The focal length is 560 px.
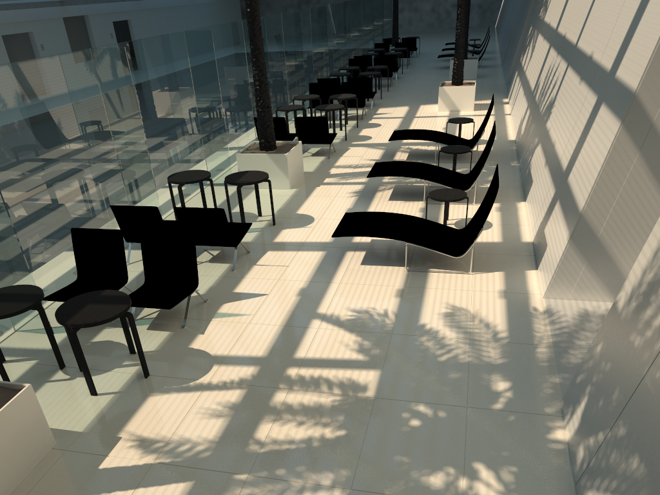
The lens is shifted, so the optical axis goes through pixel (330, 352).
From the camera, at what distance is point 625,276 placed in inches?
244

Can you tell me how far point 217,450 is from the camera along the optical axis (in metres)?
4.67

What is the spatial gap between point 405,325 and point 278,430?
2113mm

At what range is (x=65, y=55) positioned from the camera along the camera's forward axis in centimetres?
696

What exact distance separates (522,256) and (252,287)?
11.9ft

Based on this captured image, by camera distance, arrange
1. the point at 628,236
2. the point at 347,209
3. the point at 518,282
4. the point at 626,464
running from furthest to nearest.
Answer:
1. the point at 347,209
2. the point at 518,282
3. the point at 628,236
4. the point at 626,464

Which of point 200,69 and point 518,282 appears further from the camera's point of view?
point 200,69

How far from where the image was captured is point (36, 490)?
4.39 meters

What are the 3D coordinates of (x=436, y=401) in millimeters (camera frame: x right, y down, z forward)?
(954, 448, 5055)

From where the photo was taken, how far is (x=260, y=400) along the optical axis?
5207 mm

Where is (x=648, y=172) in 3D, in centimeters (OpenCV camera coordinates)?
(316, -179, 559)

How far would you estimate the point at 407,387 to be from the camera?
5256mm

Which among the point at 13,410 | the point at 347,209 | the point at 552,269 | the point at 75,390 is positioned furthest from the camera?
the point at 347,209

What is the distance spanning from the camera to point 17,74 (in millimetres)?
6251

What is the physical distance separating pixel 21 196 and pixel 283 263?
10.6 feet

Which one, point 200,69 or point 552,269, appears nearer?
point 552,269

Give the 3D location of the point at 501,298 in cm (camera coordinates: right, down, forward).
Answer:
(202, -64, 661)

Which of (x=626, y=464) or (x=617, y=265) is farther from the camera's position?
(x=617, y=265)

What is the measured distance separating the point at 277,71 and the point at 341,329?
1078cm

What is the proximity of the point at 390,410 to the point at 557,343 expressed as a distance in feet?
6.71

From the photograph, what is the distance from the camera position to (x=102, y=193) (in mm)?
7873

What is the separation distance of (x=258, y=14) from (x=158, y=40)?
71.3 inches

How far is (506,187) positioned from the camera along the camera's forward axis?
10.0 metres
